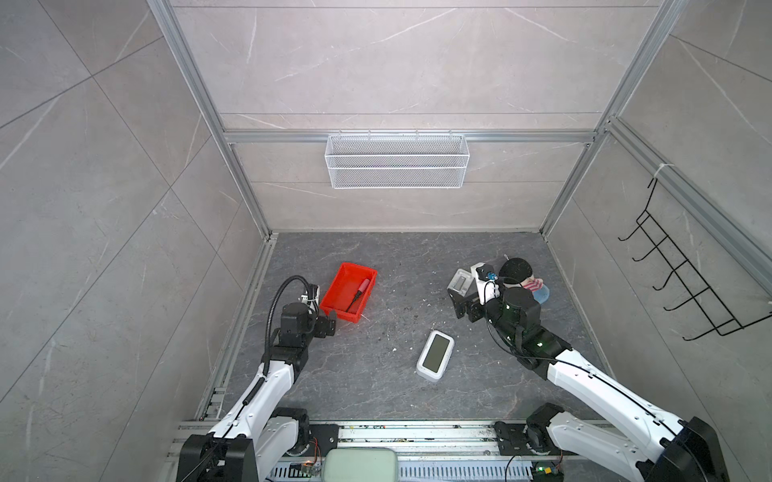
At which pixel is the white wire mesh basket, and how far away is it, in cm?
(349, 166), 95.9 cm
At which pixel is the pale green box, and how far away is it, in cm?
(340, 464), 69.6 cm
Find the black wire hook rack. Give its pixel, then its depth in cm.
(723, 321), 59.3 cm
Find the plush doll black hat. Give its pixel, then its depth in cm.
(515, 269), 100.0 cm
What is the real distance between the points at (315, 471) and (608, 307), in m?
0.98
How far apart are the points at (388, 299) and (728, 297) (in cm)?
82.9
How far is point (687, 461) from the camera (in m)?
0.39
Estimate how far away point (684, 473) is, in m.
0.38
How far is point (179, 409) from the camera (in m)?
0.78
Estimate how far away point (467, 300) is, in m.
0.69
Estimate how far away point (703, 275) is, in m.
0.64
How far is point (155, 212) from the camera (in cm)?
69.3
